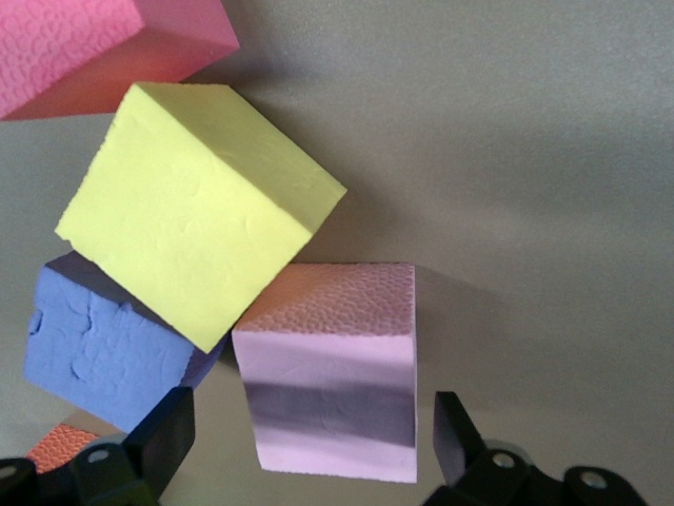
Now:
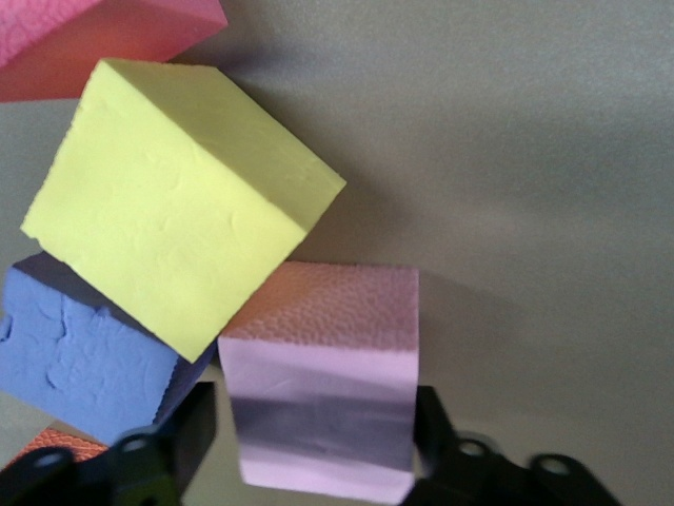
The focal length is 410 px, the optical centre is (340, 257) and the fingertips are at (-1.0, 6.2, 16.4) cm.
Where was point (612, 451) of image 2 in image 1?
[598, 441]
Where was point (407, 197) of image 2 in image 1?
[402, 203]
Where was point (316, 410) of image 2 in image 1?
[324, 394]
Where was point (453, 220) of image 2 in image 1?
[445, 224]
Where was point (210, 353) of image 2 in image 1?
[222, 345]
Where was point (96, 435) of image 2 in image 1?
[115, 423]
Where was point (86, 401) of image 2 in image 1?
[107, 390]
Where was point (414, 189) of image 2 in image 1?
[409, 195]
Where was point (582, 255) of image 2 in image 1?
[564, 256]
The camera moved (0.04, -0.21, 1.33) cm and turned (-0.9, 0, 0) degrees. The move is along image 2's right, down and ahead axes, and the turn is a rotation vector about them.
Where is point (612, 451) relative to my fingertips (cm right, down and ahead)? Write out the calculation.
Match in image 1: (598, 441)
Lens distortion: small
Corrected for the turn = (598, 441) rotated by (0.9, 0, 0) degrees = (596, 433)
Disparity in y = 433 - 451 = -18 px
Pixels from centre = 433 - 257 = 176 px
Depth = (focal length * move down - pixels from centre * move ahead) / disparity = (410 * (-0.21) - 176 * 1.33) / (-18) = (-86.1 - 234.08) / (-18) = -320.18 / (-18) = 17.8 cm
Right of the camera ~ 12.0 cm
Down from the camera ~ 8.5 cm
Offset = (right, down, depth) - fingertips = (12.0, 8.5, 17.8) - (-1.0, 6.2, 16.4) = (13.0, 2.3, 1.4) cm
If I closed now, would that point be between the fingertips? no
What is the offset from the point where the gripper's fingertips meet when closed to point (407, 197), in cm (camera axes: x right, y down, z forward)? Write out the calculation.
Match in image 1: (402, 203)
Lens distortion: small
Corrected for the turn = (402, 203) rotated by (0.9, 0, 0) degrees = (402, 196)
Disparity in x = 402 - 407 = -5 px, too small to triangulate
Estimated depth ~ 15.4 cm
Right of the camera = (x - centre x) * depth / focal length = (407 - 340) * 15.4 / 410 = 2.5 cm
Down from the camera = (y - centre y) * depth / focal length = (197 - 257) * 15.4 / 410 = -2.3 cm
Offset = (right, down, depth) - fingertips = (2.5, -2.3, 15.4) - (-1.0, 6.2, 16.4) = (3.5, -8.5, -1.0) cm
If I closed now, would that point be between the fingertips? no
